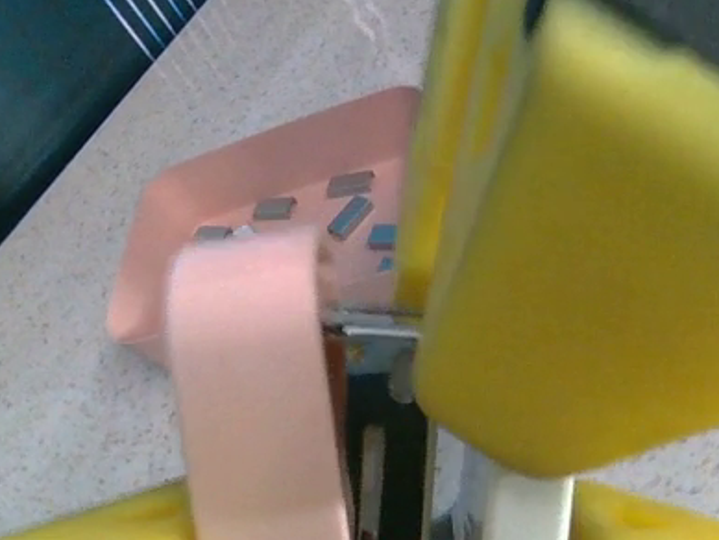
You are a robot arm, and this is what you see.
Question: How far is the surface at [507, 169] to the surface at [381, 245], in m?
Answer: 0.334

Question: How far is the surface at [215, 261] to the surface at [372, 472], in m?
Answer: 0.028

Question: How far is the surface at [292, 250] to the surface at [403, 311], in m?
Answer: 0.022

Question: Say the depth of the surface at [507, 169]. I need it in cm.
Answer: 4.5

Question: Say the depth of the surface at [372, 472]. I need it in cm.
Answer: 7.7

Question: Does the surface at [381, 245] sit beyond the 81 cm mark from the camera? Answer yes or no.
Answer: No

